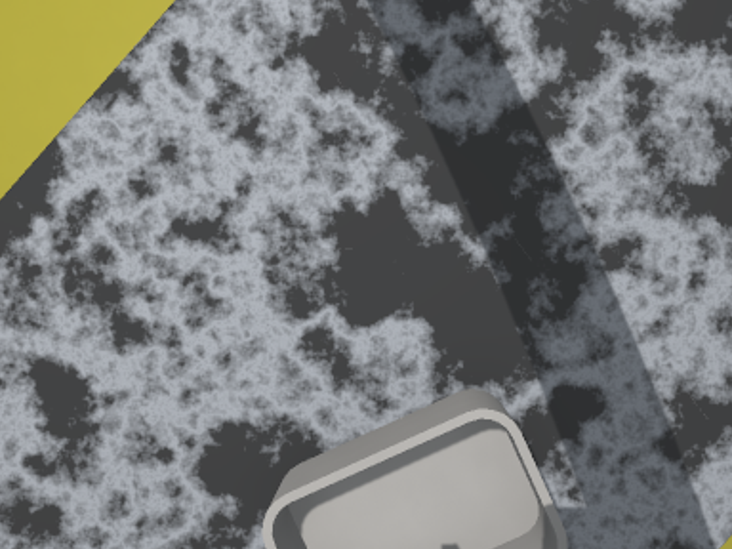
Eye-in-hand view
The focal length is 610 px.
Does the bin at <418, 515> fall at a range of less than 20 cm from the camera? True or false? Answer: false
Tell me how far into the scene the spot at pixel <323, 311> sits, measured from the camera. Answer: around 40.7 cm
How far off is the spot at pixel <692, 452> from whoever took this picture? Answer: around 39.8 cm
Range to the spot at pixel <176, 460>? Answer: around 41.6 cm
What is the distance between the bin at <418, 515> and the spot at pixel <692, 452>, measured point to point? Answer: around 18.9 cm
